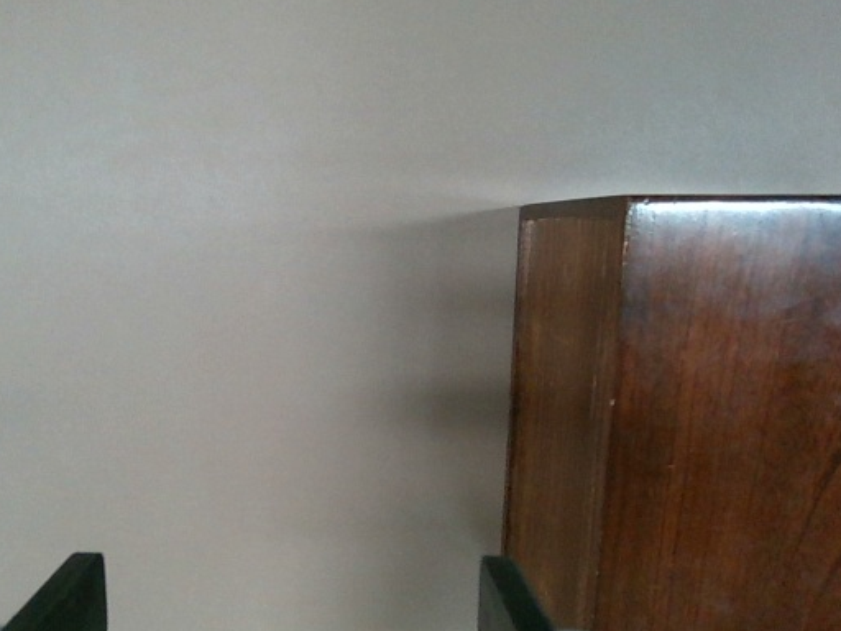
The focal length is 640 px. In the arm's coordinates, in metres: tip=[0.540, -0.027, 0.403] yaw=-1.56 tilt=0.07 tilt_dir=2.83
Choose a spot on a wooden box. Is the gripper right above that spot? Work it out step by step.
Wooden box: pixel (679, 498)
Spot straight below the gripper: (330, 348)
Offset right in the picture ≈ 0.207 m
Offset up in the picture ≈ -0.060 m
Picture right, in the arm's axes = (cos(yaw), sin(yaw)) = (cos(-1.56), sin(-1.56)) = (0.011, -1.000)
Picture up, in the arm's axes = (-sin(yaw), cos(yaw)) = (1.000, 0.011)
Move = offset right * picture right + offset up * picture up = 0.207 * (0.011, -1.000) + (-0.060) * (1.000, 0.011) = (-0.058, -0.208) m
New position = tip + move = (0.540, -0.027) + (-0.058, -0.208) = (0.482, -0.235) m
Distance to move = sqrt((-0.058)^2 + (-0.208)^2) = 0.216 m
Lined up (within 0.02 m)? 0.216 >= 0.02, so no
